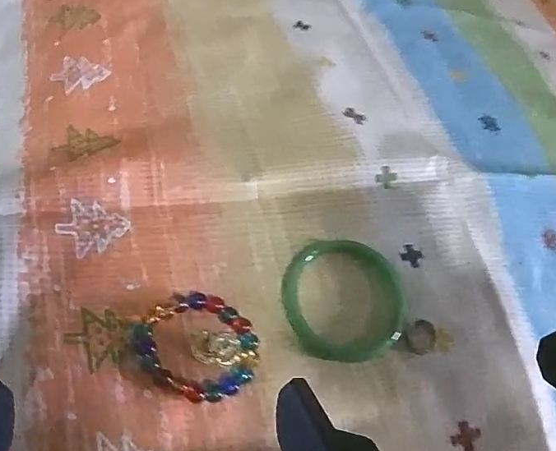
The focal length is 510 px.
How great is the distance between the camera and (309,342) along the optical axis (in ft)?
0.880

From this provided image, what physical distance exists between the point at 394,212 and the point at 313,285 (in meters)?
0.081

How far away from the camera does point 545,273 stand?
1.115ft

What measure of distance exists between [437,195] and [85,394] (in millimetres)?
258

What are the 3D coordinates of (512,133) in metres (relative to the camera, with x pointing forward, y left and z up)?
(0.415, -0.214, 0.083)

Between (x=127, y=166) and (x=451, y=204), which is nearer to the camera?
(x=127, y=166)

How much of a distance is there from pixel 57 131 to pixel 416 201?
0.791ft

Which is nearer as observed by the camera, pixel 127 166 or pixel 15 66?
pixel 127 166

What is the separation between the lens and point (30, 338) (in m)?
0.224

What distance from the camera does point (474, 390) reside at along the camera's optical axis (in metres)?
0.275

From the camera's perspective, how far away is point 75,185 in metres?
0.280

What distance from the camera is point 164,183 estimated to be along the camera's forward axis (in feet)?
0.973

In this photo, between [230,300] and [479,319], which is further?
[479,319]

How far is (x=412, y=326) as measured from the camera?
11.34 inches

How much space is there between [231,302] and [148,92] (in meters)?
0.163

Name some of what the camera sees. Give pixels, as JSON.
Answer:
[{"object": "multicoloured bead bracelet", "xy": [201, 347]}, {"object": "green bangle", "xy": [345, 310]}, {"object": "small ring", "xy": [421, 337]}]

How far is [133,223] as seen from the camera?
10.94 inches

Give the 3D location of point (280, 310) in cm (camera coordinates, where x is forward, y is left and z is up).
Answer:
(27.5, -0.2, -4.6)
